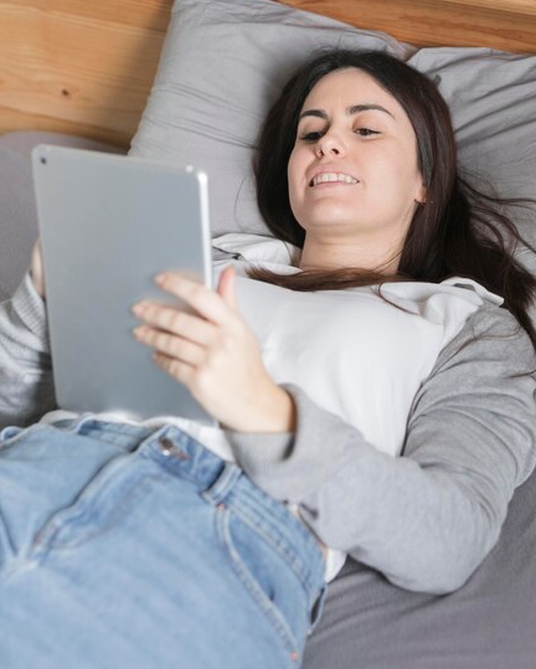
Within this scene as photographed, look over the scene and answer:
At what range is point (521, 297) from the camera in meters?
1.36

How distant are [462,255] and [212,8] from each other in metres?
0.62

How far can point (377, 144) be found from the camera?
4.32ft

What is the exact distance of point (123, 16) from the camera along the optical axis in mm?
1865

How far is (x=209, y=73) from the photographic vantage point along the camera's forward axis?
1.61 m

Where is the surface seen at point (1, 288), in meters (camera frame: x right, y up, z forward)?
(-0.42, 0.07, 1.59)

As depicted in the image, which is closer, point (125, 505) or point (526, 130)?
point (125, 505)

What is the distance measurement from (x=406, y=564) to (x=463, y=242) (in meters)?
0.57

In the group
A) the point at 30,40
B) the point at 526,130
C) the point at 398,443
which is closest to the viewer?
the point at 398,443

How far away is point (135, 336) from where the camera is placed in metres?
0.95

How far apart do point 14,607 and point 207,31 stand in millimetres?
1064

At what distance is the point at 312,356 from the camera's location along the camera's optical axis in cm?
109

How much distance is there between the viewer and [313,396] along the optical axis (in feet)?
3.52

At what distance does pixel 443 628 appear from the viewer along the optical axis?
1.04m

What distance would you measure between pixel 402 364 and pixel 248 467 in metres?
0.27

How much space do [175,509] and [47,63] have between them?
1283 mm

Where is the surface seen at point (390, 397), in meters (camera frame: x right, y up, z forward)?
(0.13, -0.07, 1.11)

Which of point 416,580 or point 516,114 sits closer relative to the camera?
point 416,580

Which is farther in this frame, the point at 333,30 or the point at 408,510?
the point at 333,30

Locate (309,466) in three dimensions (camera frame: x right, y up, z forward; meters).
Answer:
(0.04, -0.12, 0.91)

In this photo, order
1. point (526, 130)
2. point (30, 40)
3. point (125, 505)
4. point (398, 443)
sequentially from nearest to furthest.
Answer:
point (125, 505), point (398, 443), point (526, 130), point (30, 40)

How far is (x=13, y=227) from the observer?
1.70m

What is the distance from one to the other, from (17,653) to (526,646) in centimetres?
50
